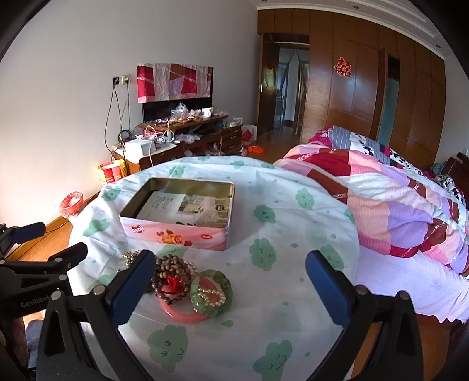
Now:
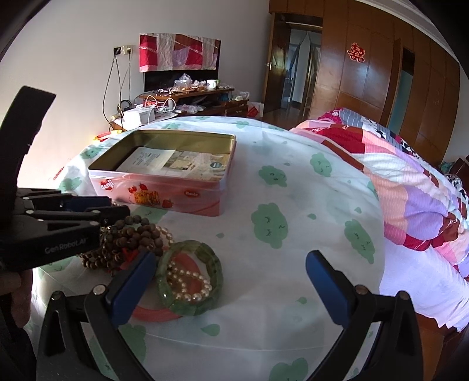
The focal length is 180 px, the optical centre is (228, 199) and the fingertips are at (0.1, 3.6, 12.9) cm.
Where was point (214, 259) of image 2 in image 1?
[226, 280]
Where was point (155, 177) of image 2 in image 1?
[178, 225]
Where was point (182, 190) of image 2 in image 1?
[199, 234]
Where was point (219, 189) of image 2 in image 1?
[226, 233]
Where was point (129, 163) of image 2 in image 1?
[149, 206]
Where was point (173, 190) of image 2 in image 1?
[192, 234]
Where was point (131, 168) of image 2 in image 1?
[151, 211]
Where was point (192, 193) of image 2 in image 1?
[207, 236]
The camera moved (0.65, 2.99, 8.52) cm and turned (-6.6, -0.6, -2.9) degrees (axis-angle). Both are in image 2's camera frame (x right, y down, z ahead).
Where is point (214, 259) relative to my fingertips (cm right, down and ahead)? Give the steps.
In image 1: (226, 280)
Lens distortion: too large to triangulate
Depth ≈ 15.2 cm
Right of the camera ≈ -1.2 cm
Down from the camera ≈ 5.3 cm
From the fingertips = (right, down, depth) − fingertips = (-1.2, 5.3, 15.2) − (0.1, 3.6, 12.9) = (-1.3, 1.7, 2.3) cm
Would closing now pinch that exact spot? no
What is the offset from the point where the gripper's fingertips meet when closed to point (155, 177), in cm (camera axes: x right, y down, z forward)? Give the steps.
In image 1: (178, 225)
Lens distortion: too large to triangulate
Depth ≈ 18.4 cm
Right of the camera ≈ -8.1 cm
Down from the camera ≈ -2.4 cm
From the fingertips = (right, down, depth) − fingertips = (-8.1, -2.4, 18.4) − (0.1, 3.6, 12.9) = (-8.2, -6.0, 5.5) cm
Would closing now pinch that exact spot? no
